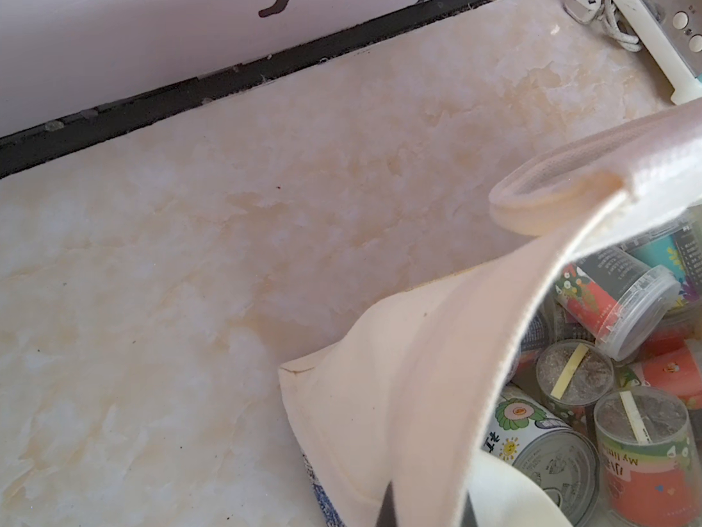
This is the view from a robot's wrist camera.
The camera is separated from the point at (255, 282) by 359 mm.
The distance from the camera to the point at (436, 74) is 421 mm.
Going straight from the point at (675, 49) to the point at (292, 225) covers 430 mm.
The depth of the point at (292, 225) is 373 mm.
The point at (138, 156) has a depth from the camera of 379 mm.
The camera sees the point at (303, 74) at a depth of 410 mm.
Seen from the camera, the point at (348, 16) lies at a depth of 439 mm.
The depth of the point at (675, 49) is 404 mm.
